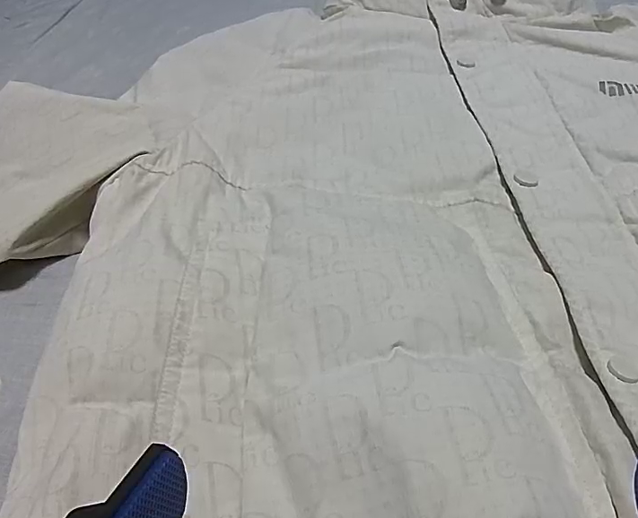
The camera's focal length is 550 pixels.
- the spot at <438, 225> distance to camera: 10.5 inches
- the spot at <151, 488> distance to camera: 3.8 inches
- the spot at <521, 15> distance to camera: 17.3 inches
